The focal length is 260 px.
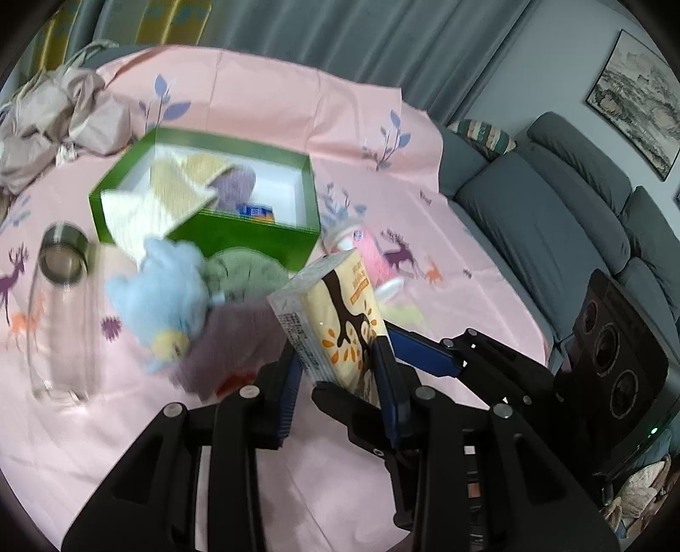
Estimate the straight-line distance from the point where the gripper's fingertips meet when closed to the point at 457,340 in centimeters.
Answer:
7.4

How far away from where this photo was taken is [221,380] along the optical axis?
0.160 metres

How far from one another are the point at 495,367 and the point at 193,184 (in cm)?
32.5

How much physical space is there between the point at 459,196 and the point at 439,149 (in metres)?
0.248

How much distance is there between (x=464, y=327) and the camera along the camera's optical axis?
1.254 ft

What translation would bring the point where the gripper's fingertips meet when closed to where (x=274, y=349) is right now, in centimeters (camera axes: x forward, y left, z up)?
(7.4, 5.4, -2.4)

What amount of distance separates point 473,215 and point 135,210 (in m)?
0.977

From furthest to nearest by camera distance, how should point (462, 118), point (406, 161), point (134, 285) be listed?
point (462, 118) > point (406, 161) > point (134, 285)

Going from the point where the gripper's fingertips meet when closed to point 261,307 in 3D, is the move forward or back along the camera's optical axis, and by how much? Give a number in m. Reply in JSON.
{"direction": "forward", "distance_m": 0.077}

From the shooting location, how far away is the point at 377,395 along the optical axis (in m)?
0.119

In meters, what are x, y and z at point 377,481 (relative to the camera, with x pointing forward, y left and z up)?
(0.181, -0.033, -0.184)

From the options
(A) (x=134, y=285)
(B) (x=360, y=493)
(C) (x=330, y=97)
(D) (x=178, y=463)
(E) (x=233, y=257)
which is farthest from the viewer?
(C) (x=330, y=97)

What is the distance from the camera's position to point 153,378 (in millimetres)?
168

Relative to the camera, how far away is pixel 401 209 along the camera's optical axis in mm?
563

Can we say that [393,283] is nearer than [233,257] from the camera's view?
No

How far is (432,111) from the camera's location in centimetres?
118.0

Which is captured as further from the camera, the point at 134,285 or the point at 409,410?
the point at 134,285

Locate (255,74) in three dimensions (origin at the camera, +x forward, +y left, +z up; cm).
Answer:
(41.2, 18.3, 43.5)

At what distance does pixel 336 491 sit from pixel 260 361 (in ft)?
0.428

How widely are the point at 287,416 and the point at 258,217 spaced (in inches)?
10.76

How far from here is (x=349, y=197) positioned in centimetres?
48.9

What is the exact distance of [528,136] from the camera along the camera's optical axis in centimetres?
83.0

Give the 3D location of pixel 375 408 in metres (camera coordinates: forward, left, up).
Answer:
(0.096, -0.014, -0.053)

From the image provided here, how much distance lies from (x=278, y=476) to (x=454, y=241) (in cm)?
59.8

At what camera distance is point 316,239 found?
27.7 cm

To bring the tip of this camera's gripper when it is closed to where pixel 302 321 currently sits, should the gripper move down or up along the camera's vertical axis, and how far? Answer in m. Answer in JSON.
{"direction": "up", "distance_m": 0.019}

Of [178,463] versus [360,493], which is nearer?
[178,463]
